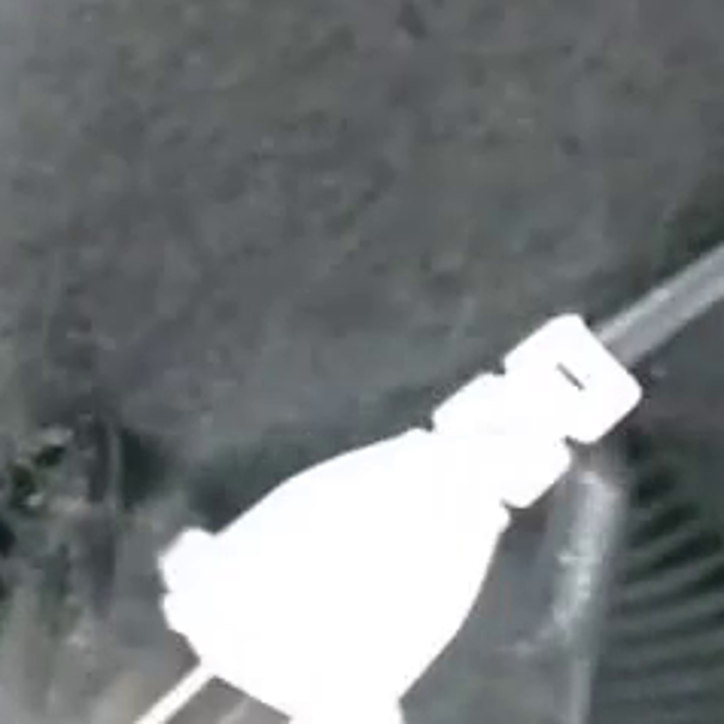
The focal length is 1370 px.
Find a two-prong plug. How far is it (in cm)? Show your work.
Pixel: (339, 579)
Opposite edges: (309, 469), (425, 673)
Apparent size = sqrt((425 - 309)**2 + (673 - 469)**2) = 235 px
True size ~ 2.2 cm
Depth = focal length * true size / apparent size = 1370 * 2.2 / 235 = 12.8 cm
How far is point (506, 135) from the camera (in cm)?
11.2
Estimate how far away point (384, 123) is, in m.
0.111
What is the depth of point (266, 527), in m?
0.128
